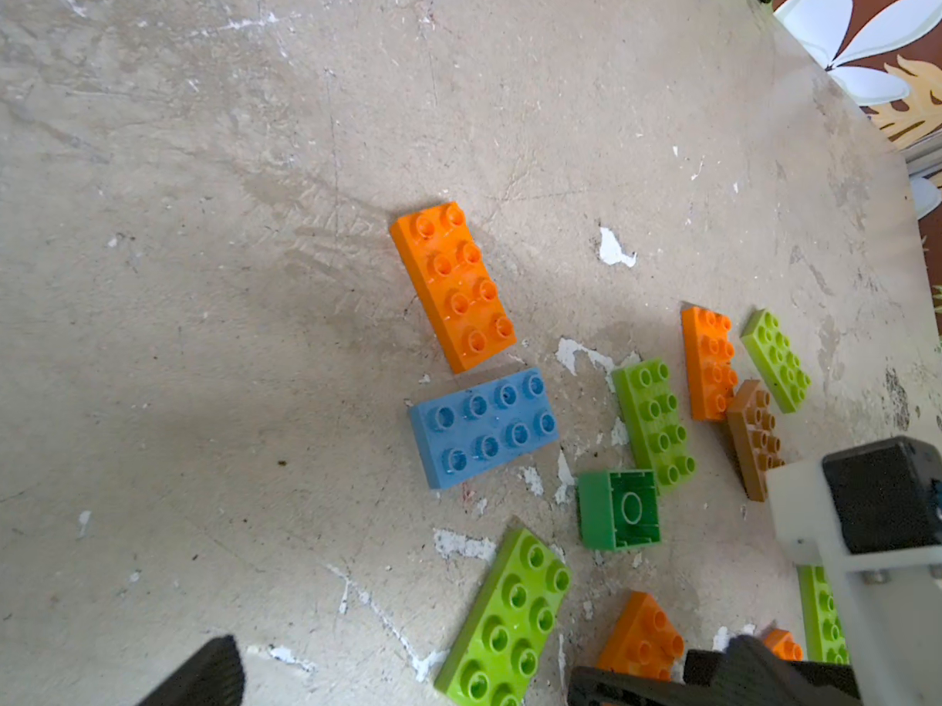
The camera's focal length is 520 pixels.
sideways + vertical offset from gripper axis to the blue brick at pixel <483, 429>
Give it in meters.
0.001 m left, 0.025 m down
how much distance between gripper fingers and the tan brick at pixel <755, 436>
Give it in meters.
About 0.258 m
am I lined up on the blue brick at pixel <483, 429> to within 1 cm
No
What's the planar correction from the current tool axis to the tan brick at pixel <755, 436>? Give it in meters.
0.156 m right, 0.078 m down
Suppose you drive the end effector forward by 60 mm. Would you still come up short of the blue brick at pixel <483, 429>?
Yes
